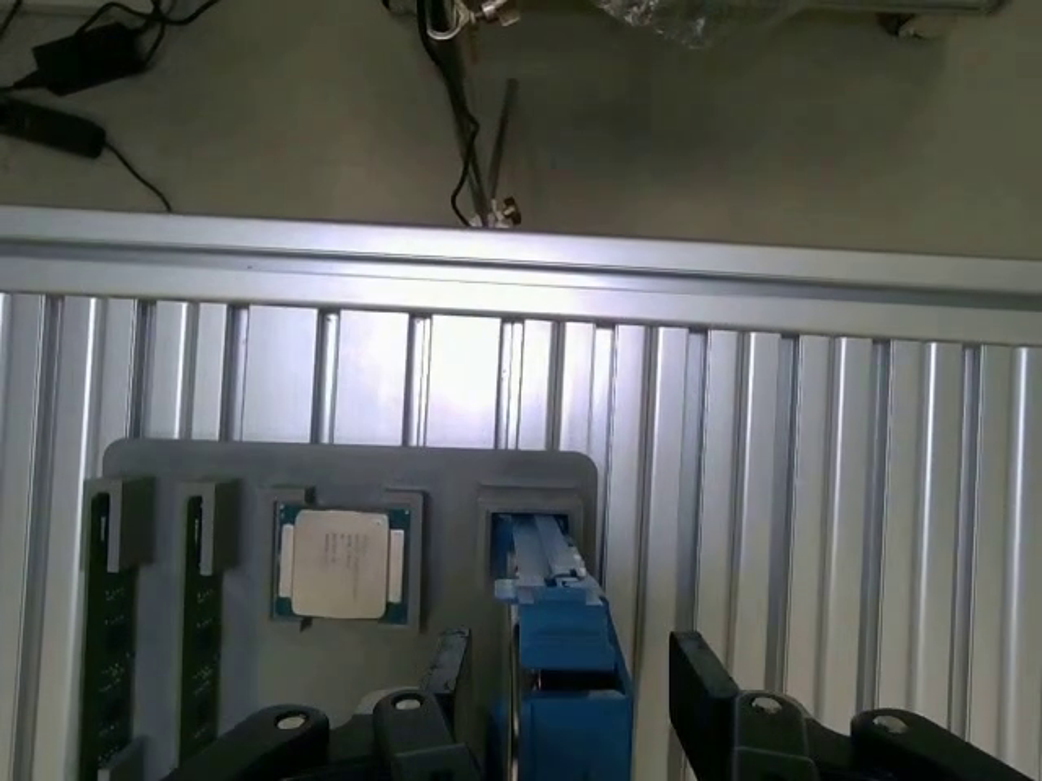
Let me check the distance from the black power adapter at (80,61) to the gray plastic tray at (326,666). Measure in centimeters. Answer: 128.6
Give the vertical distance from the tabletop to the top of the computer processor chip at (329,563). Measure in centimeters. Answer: 2.3
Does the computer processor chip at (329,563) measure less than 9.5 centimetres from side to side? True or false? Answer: true
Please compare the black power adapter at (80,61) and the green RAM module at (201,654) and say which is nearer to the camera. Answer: green RAM module
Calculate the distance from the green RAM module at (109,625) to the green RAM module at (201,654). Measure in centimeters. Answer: 3.7
